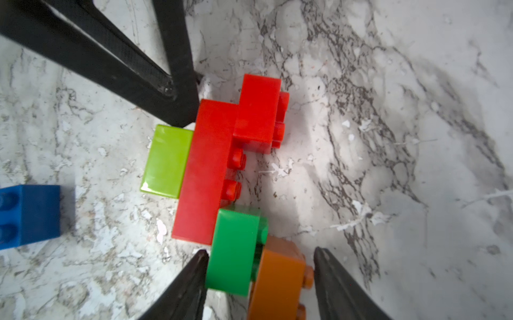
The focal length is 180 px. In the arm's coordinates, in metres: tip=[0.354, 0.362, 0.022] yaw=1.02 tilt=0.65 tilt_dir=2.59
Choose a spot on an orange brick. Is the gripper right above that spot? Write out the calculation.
Orange brick: pixel (286, 275)
Spot straight below the gripper: (258, 261)
Offset right in the image ≈ 0.011 m
Offset up in the image ≈ 0.002 m
Image right, in the arm's axes = (cos(yaw), sin(yaw)) = (cos(1.02), sin(1.02)) = (0.523, 0.852)
Image up, in the arm's axes = (-sin(yaw), cos(yaw)) = (-0.852, 0.523)
Move = offset right × image right + offset up × image up = 0.011 × (0.523, 0.852) + 0.002 × (-0.852, 0.523) = (0.004, 0.010) m
Target = tip + move = (0.354, 0.362) + (0.004, 0.010) = (0.358, 0.372) m
Distance to move = √(0.004² + 0.010²) = 0.011 m
Lined up (within 0.02 m)? 0.011 < 0.02, so yes
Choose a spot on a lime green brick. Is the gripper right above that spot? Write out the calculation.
Lime green brick: pixel (163, 178)
Spot straight below the gripper: (258, 261)
Offset right in the image ≈ -0.046 m
Offset up in the image ≈ 0.039 m
Image right, in the arm's axes = (cos(yaw), sin(yaw)) = (cos(1.02), sin(1.02)) = (0.523, 0.852)
Image up, in the arm's axes = (-sin(yaw), cos(yaw)) = (-0.852, 0.523)
Move = offset right × image right + offset up × image up = -0.046 × (0.523, 0.852) + 0.039 × (-0.852, 0.523) = (-0.057, -0.019) m
Target = tip + move = (0.354, 0.362) + (-0.057, -0.019) = (0.297, 0.343) m
Distance to move = √((-0.057)² + (-0.019)²) = 0.060 m
Lined up (within 0.02 m)? 0.060 ≥ 0.02, so no
